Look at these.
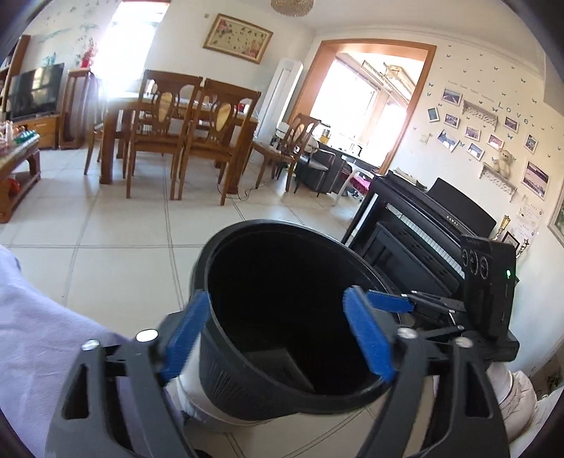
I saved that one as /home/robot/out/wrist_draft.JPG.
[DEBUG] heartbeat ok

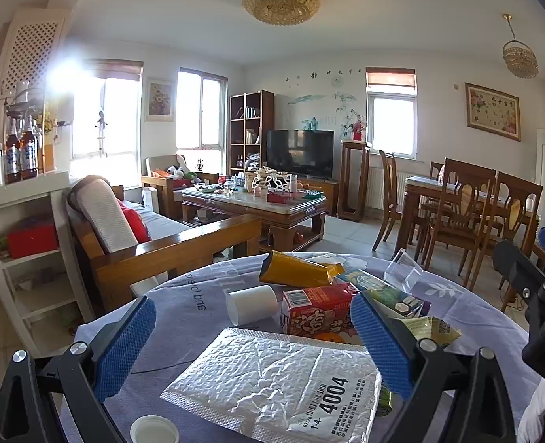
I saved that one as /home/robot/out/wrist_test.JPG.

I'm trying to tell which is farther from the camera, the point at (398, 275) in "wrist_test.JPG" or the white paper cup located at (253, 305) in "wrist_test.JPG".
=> the point at (398, 275) in "wrist_test.JPG"
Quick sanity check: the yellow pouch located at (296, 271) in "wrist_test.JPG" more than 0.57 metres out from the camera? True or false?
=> false
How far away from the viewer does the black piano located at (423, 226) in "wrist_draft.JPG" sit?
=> 1.13 metres
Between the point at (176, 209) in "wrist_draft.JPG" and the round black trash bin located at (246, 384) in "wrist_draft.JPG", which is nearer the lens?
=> the round black trash bin located at (246, 384) in "wrist_draft.JPG"
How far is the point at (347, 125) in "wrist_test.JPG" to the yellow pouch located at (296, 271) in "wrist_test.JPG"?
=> 3.75 metres
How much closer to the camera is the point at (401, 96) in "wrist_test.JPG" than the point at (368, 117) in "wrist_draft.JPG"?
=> 0.80 metres
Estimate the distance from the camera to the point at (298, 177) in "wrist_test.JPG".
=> 3.83 metres
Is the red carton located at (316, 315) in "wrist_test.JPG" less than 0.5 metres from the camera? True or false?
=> true
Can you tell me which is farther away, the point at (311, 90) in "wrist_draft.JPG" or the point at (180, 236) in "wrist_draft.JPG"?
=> the point at (311, 90) in "wrist_draft.JPG"
